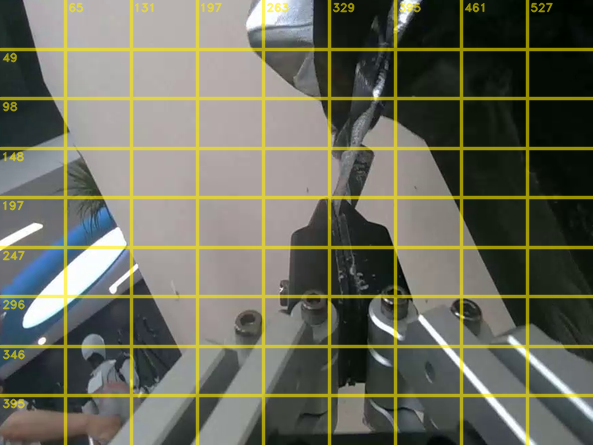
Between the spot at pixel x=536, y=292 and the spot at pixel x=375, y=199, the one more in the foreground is the spot at pixel x=536, y=292.
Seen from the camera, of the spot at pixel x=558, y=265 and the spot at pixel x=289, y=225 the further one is the spot at pixel x=289, y=225.
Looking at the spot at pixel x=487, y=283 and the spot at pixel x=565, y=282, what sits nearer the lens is the spot at pixel x=565, y=282.
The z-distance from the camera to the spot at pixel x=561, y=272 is 265 mm.
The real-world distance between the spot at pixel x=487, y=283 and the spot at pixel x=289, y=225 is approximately 341 mm.
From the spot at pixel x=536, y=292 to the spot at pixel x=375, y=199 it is 198 mm.
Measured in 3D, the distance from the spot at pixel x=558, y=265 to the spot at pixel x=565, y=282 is 16 mm.
